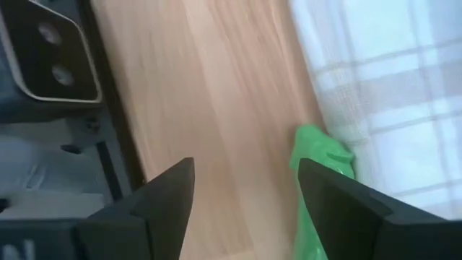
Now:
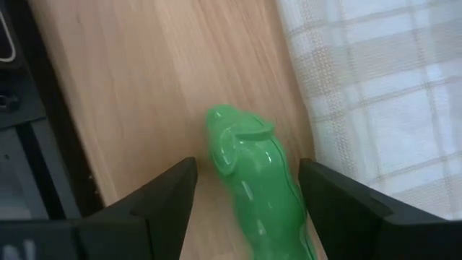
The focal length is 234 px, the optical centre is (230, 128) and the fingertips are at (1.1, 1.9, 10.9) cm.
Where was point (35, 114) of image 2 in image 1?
[109, 136]
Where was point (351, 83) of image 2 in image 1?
[367, 114]
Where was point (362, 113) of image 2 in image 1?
[375, 141]
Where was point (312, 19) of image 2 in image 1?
[333, 60]
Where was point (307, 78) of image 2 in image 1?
[331, 109]
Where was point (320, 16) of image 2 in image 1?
[340, 58]
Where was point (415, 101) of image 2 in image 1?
[422, 131]
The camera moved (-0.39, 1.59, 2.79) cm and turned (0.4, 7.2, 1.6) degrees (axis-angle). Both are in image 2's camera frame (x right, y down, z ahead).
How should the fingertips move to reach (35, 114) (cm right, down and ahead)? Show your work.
In image 1: (109, 136)
Lens distortion: small
Without the rotation = (109, 136) rotated by (-0.4, -7.2, -1.6) degrees = (69, 142)
Disparity in x = 69 - 35 = 34 px
Pixels from centre = 69 - 230 = -161 px
Depth = (focal length · move right - pixels from centre · move ahead) / disparity = (234 · (-0.39) - (-161) · 2.79) / 34 = (-91.26 - (-449.19)) / 34 = 357.93 / 34 = 10.5 cm
Right of the camera ≈ -8.9 cm
Down from the camera ≈ -0.6 cm
Offset = (right, down, depth) - fingertips = (-8.9, -0.6, 10.5) - (1.1, 1.9, 10.9) = (-10.0, -2.5, -0.4) cm
Would closing now pinch that exact spot? no
